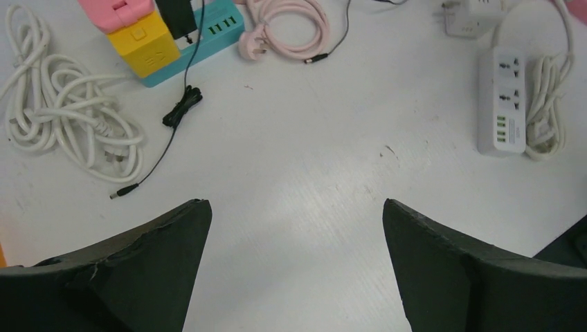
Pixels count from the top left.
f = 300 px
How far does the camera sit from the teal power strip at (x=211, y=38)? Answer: 38 centimetres
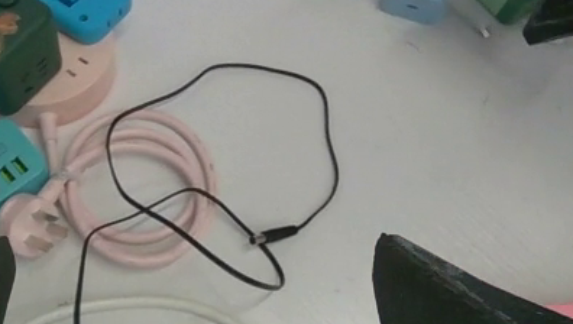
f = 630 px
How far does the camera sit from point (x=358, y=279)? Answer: 40 centimetres
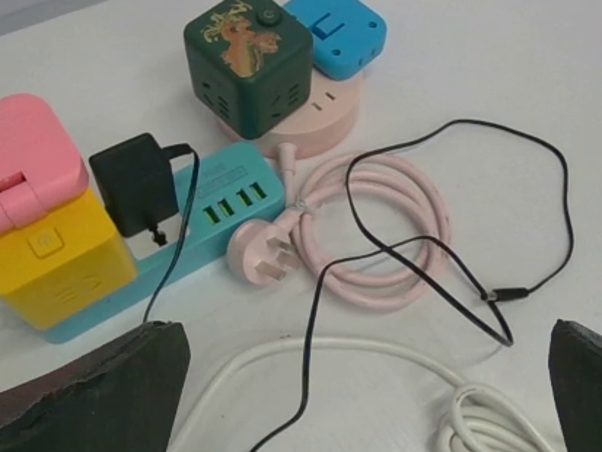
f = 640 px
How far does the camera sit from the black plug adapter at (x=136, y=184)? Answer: 33 centimetres
